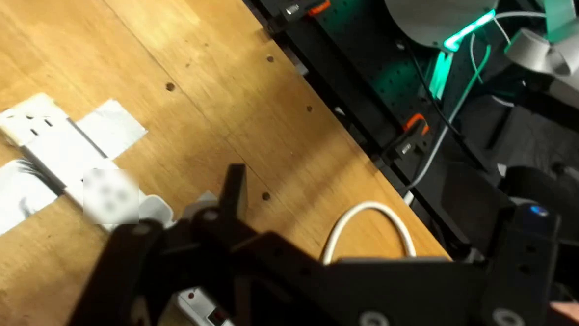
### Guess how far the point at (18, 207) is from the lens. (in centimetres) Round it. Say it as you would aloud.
Thirty centimetres

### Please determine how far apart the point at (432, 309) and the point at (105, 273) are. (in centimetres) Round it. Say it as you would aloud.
Eight centimetres

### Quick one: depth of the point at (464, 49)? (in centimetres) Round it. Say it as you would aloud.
Sixty-three centimetres

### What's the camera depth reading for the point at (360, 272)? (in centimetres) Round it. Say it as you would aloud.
Nine centimetres

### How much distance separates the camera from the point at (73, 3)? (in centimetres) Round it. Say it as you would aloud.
Thirty-six centimetres

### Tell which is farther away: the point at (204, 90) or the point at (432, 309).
The point at (204, 90)

